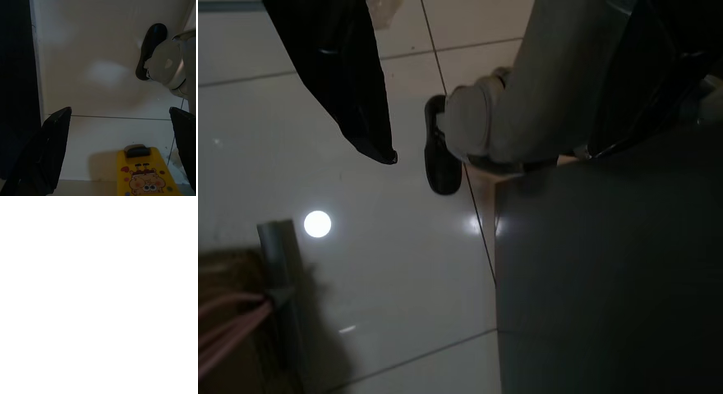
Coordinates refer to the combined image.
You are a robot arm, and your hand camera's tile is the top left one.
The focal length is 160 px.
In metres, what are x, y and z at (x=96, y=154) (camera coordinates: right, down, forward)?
(-0.007, 0.253, 0.728)

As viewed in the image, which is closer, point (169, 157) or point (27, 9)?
point (27, 9)

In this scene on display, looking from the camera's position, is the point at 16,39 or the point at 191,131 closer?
the point at 191,131

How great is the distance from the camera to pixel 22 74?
23.63 inches

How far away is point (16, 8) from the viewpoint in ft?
1.71

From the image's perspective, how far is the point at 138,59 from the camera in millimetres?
572

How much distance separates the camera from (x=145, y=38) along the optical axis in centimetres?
54.0

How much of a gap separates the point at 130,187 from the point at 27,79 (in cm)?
52.8

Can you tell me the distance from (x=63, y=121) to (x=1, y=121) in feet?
2.28

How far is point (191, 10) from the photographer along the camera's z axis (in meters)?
0.49

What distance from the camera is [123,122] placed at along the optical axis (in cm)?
66.4

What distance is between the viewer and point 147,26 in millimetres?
529

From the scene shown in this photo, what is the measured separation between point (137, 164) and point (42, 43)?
0.57m

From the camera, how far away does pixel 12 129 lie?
0.69m

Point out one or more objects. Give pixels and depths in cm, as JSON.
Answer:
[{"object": "yellow carton", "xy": [145, 173], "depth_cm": 57.6}]

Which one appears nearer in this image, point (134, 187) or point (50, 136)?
point (50, 136)

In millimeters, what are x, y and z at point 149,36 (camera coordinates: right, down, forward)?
(173, -207, 527)

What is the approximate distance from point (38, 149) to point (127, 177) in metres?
0.58
